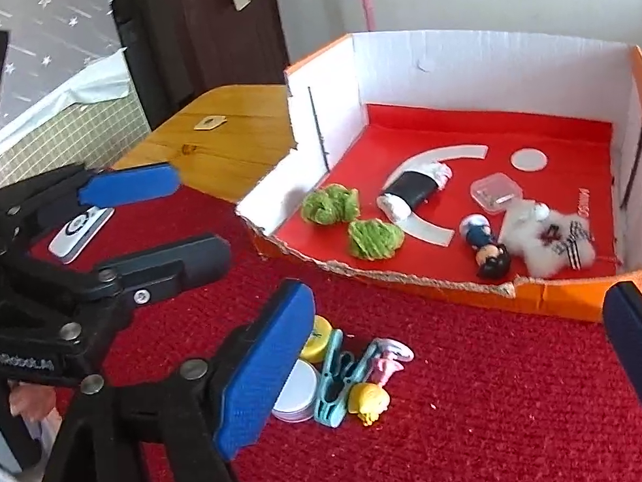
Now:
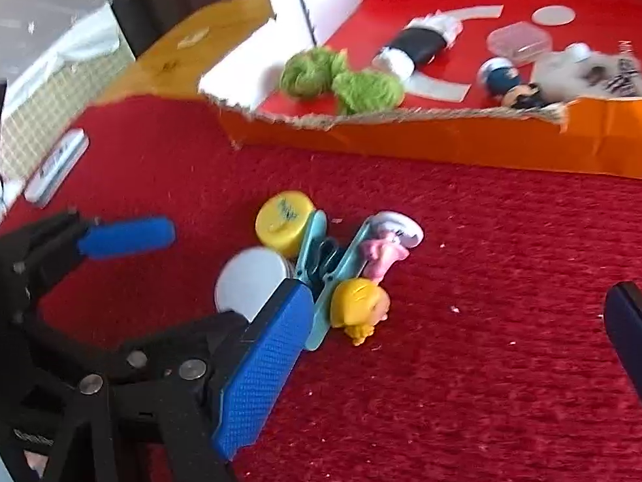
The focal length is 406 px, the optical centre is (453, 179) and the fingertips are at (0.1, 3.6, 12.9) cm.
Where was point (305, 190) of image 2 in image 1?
[325, 310]
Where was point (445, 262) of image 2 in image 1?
[427, 374]
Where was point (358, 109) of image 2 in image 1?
[368, 253]
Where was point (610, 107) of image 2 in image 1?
[545, 287]
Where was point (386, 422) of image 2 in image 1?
[384, 475]
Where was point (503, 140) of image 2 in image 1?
[472, 297]
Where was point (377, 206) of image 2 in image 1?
[380, 328]
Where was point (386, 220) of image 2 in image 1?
[388, 344]
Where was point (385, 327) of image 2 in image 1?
[385, 415]
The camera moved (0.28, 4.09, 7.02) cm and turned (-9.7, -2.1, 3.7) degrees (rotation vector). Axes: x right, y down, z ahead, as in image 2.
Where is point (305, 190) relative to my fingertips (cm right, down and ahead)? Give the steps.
Same point in image 1: (325, 310)
Lens distortion: too large to triangulate
Estimated depth ~ 19.4 cm
Right of the camera ~ -7.4 cm
Down from the camera ~ 0.5 cm
From the fingertips = (right, down, depth) - fingertips = (-7.4, 0.5, 19.4) - (0.1, 3.6, 12.9) = (-7.5, -3.1, 6.5) cm
Would the fingertips close on that exact spot? no
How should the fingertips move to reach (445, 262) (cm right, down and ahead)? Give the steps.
Same point in image 1: (427, 374)
Lens distortion: too large to triangulate
Estimated depth ~ 15.5 cm
Right of the camera = (x - centre x) * depth / focal length = (445 - 453) * 15.5 / 406 = -0.3 cm
Down from the camera = (y - centre y) * depth / focal length = (262 - 179) * 15.5 / 406 = 3.2 cm
From the fingertips = (right, down, depth) - fingertips = (-0.3, 3.2, 15.5) - (0.1, 3.6, 12.9) = (-0.4, -0.4, 2.6) cm
Would the fingertips close on that exact spot? no
